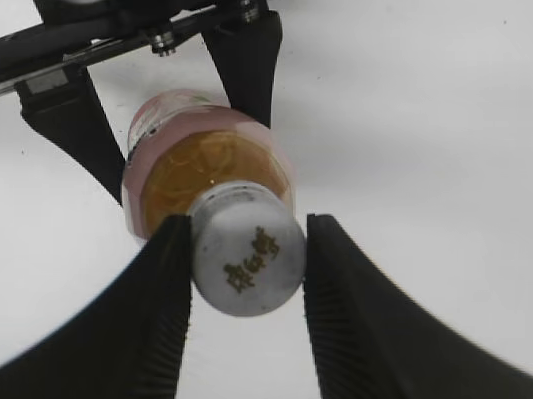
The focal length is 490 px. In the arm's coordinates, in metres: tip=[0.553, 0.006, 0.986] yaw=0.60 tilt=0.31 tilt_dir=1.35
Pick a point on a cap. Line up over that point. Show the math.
Cap: pixel (249, 241)
Spot straight below the gripper: (250, 253)
Gap right in the picture ≈ -0.001 m
Gap up in the picture ≈ 0.006 m
Picture right, in the arm's axes = (cos(yaw), sin(yaw)) = (cos(0.60), sin(0.60)) = (0.825, 0.565)
Picture up, in the arm's axes = (-sin(yaw), cos(yaw)) = (-0.565, 0.825)
Move = gap right · picture right + gap up · picture up = -0.001 · (0.825, 0.565) + 0.006 · (-0.565, 0.825) = (-0.004, 0.004) m
New position = tip + move = (0.553, 0.006) + (-0.004, 0.004) = (0.549, 0.010) m
Distance to move = √((-0.004)² + 0.004²) = 0.006 m
Lined up to begin with (within 0.02 m)? 0.006 < 0.02, so yes
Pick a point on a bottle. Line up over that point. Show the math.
Bottle: pixel (205, 163)
Spot straight below the gripper: (250, 253)
Gap right in the picture ≈ -0.004 m
Gap up in the picture ≈ 0.014 m
Picture right, in the arm's axes = (cos(yaw), sin(yaw)) = (cos(0.60), sin(0.60)) = (0.825, 0.565)
Picture up, in the arm's axes = (-sin(yaw), cos(yaw)) = (-0.565, 0.825)
Move = gap right · picture right + gap up · picture up = -0.004 · (0.825, 0.565) + 0.014 · (-0.565, 0.825) = (-0.011, 0.009) m
New position = tip + move = (0.553, 0.006) + (-0.011, 0.009) = (0.542, 0.015) m
Distance to move = √((-0.011)² + 0.009²) = 0.014 m
Lined up to begin with (within 0.02 m)? 0.014 < 0.02, so yes
